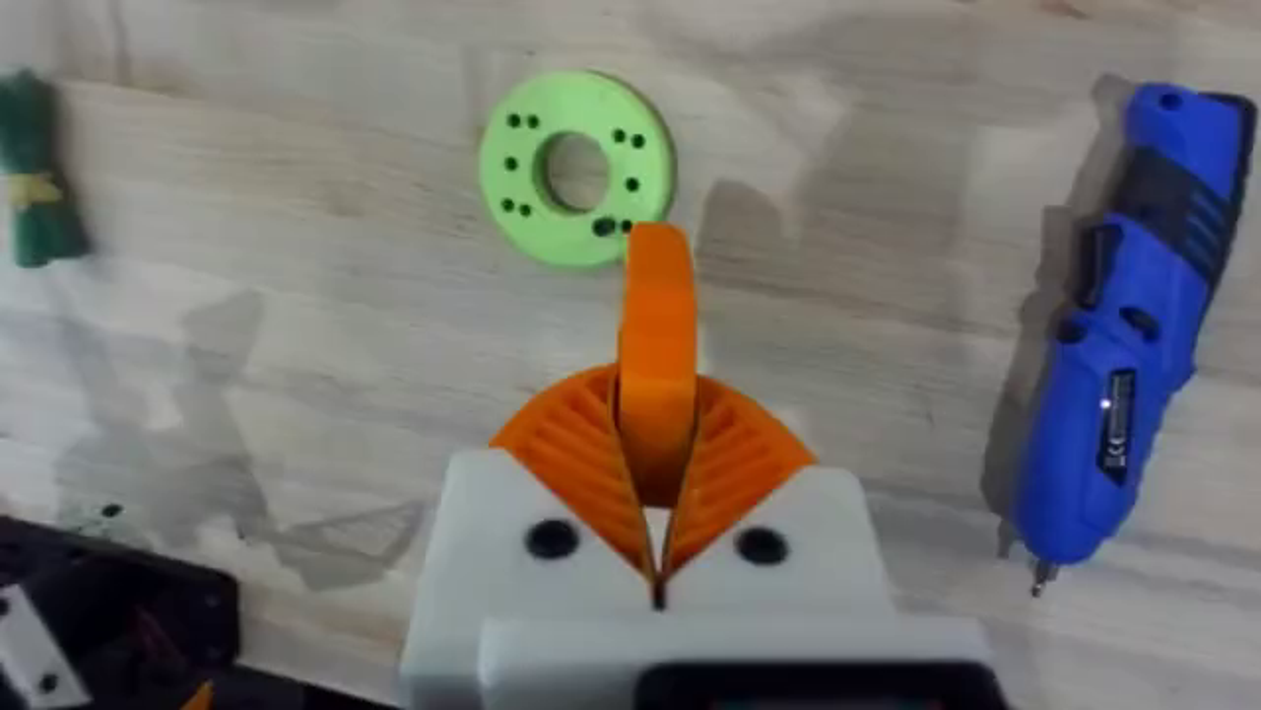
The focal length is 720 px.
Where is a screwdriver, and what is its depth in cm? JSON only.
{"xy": [1153, 255], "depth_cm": 28.1}
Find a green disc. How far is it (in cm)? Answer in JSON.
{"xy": [572, 101], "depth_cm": 31.8}
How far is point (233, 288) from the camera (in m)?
0.399
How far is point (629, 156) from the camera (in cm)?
32.1
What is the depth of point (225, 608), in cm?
45.8
